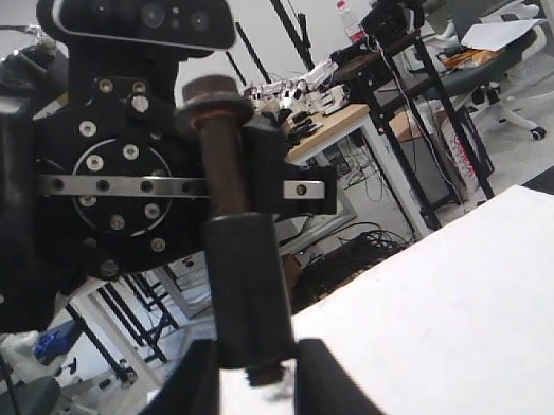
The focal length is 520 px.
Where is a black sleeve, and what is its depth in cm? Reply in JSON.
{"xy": [249, 295], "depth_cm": 11.4}
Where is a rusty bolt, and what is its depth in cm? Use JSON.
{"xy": [215, 127], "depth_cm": 12.9}
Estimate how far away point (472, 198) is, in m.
2.340
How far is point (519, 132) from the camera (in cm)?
271.6
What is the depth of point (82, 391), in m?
2.654
